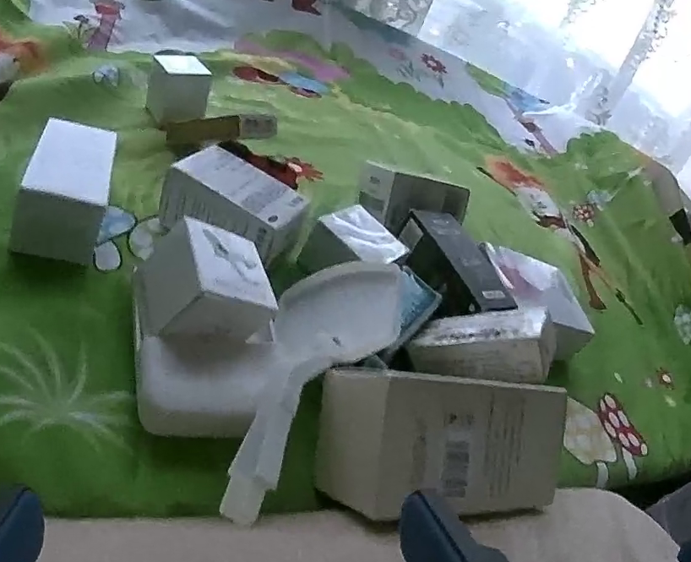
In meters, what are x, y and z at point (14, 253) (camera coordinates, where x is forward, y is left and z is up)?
(0.203, 0.149, 0.016)

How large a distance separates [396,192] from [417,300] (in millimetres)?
86

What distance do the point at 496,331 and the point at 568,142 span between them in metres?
0.56

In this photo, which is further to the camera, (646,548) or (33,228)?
(646,548)

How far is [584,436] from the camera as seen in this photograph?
0.31 metres

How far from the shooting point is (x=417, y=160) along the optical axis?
1.633 feet

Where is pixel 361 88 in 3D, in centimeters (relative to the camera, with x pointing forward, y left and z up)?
(59.4, -2.8, 22.8)

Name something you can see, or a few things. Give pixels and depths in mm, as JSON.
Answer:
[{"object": "taller white box", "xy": [64, 192], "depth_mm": 200}, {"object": "white plastic scoop", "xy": [312, 337], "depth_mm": 228}, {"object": "small white cube box", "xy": [214, 277], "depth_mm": 188}, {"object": "flat white box", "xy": [197, 389], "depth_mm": 183}]

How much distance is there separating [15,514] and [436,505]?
0.09 m

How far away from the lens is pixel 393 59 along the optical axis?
2.191ft

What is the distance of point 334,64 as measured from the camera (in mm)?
607

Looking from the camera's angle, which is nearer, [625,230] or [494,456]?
[494,456]

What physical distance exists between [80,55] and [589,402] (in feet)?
1.67

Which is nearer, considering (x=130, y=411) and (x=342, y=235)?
(x=130, y=411)

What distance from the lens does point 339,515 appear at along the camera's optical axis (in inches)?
6.96

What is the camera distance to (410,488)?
6.59 inches

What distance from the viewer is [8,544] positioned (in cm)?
7.1

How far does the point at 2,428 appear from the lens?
0.487 ft
